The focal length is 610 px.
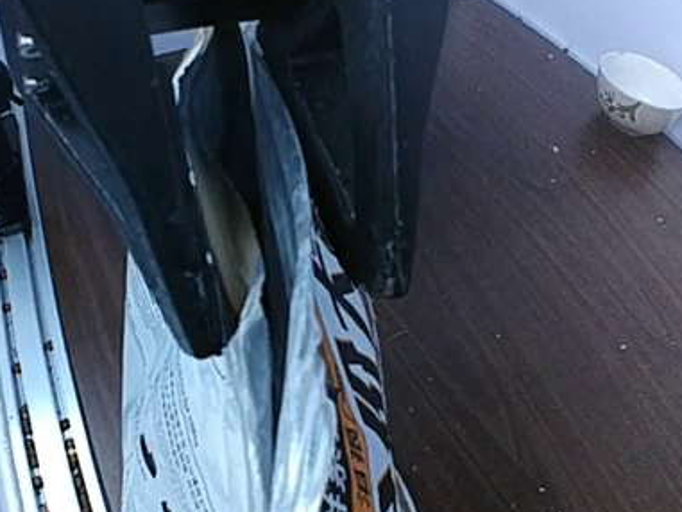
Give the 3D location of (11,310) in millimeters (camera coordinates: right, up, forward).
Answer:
(-275, -47, 457)

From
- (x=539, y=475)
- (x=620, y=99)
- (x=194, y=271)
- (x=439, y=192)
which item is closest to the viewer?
(x=194, y=271)

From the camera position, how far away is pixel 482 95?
2.281 ft

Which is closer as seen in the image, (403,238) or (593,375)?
(403,238)

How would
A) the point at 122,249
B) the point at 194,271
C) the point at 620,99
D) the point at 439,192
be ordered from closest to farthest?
the point at 194,271, the point at 122,249, the point at 439,192, the point at 620,99

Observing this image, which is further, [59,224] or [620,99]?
[620,99]

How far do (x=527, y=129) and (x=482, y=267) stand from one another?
22.2 centimetres

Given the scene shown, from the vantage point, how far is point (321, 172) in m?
0.119

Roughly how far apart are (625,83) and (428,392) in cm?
48.2

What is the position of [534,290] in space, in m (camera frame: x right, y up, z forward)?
(0.167, -0.030, 0.507)

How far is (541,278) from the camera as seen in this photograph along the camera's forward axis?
0.517 metres

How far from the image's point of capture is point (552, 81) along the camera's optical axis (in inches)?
28.83

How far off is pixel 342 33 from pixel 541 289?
443 millimetres

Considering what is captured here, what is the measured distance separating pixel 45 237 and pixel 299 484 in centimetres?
50.7

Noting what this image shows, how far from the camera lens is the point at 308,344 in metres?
0.099

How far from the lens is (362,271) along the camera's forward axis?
0.117 meters

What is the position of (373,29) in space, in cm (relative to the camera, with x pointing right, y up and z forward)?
(0.6, 3.8, 9.9)

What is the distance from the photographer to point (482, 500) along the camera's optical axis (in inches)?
15.18

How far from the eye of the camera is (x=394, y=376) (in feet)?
1.460

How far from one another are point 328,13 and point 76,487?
376mm

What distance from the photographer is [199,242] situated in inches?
3.64

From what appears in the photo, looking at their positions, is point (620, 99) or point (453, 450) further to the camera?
point (620, 99)

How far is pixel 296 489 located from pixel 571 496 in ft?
1.227
